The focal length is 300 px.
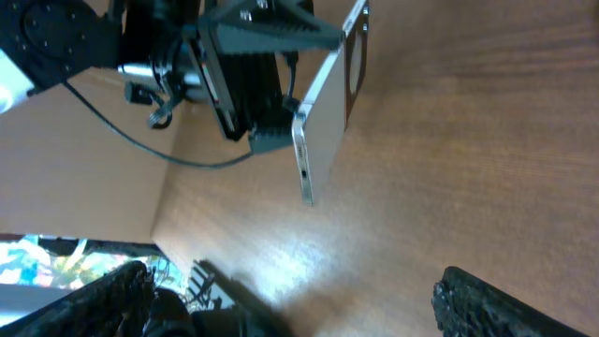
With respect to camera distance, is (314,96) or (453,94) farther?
(453,94)

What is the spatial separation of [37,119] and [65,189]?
0.565 feet

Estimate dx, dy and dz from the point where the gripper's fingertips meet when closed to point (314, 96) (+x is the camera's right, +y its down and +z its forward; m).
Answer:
(0.009, -0.071, 0.061)

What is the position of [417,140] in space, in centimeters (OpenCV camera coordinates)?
(12.2, -2.7, 30.6)

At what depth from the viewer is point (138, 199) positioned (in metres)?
0.844

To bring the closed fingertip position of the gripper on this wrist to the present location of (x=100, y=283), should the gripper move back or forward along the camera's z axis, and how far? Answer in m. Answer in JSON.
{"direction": "back", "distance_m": 0.020}

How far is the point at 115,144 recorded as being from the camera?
31.26 inches

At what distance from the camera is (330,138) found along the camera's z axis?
20.0 centimetres

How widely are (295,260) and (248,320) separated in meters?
0.100

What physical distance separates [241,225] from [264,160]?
0.118 m

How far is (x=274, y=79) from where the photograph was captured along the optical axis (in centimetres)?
27.0

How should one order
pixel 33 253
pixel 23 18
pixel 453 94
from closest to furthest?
pixel 23 18 → pixel 453 94 → pixel 33 253

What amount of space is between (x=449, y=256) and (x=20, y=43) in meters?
0.360

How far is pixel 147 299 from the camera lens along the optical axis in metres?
0.093

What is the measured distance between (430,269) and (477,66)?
0.189 metres

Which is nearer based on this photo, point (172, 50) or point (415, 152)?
point (172, 50)

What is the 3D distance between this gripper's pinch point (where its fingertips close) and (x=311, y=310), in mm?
302

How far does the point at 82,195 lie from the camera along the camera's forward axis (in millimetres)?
754

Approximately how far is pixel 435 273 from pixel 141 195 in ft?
2.640

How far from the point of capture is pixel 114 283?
77 mm

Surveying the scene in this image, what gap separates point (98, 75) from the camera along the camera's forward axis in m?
0.756

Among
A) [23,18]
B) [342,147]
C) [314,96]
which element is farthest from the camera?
[342,147]

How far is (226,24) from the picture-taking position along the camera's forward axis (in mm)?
184

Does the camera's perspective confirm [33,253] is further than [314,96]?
Yes

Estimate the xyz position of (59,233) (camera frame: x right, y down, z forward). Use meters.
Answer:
(-0.574, 0.160, 0.727)

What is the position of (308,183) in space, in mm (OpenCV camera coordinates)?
(6, 9, 172)

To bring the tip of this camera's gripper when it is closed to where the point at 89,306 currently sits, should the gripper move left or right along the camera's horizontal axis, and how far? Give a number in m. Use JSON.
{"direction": "left", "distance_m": 0.047}
